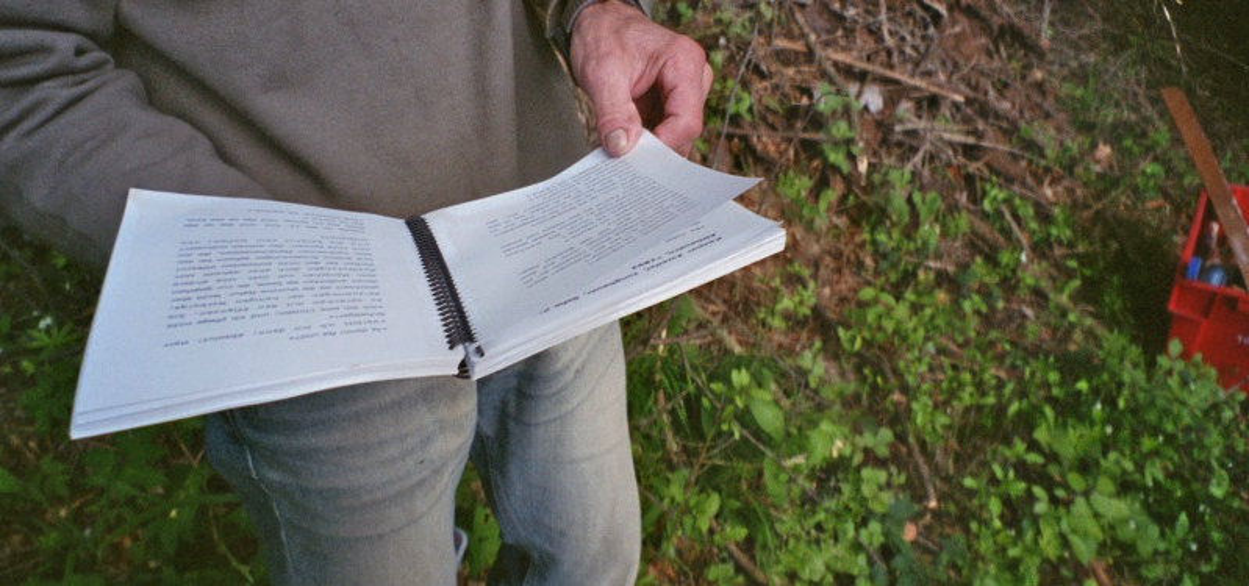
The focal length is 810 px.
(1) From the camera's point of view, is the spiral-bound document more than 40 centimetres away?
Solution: yes
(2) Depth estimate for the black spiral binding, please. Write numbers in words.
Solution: fifty-four centimetres
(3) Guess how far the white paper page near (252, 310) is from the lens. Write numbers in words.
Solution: forty-five centimetres
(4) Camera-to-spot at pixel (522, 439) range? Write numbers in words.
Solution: sixty-nine centimetres
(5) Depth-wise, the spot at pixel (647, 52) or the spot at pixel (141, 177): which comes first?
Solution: the spot at pixel (141, 177)
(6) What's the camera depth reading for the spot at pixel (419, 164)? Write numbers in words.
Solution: sixty-five centimetres
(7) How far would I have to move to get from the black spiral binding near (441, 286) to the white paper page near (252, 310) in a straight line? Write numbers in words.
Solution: twelve centimetres
